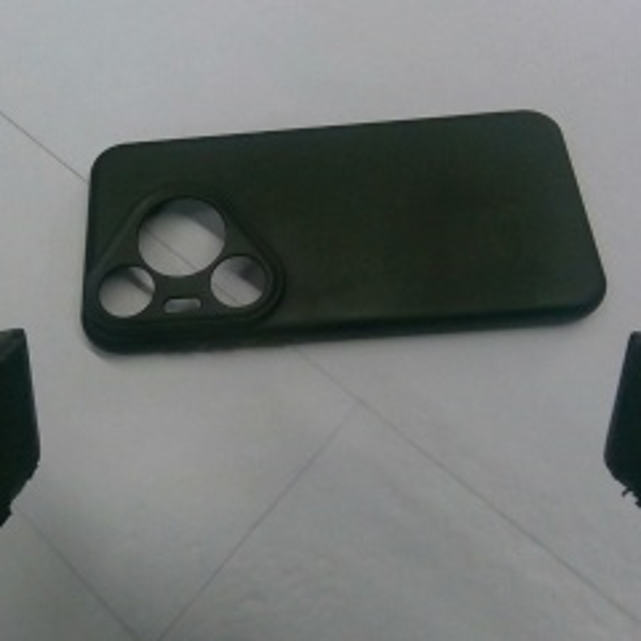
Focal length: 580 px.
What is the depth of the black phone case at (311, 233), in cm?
19.0
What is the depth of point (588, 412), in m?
0.172
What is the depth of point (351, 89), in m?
0.221
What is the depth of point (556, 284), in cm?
18.0
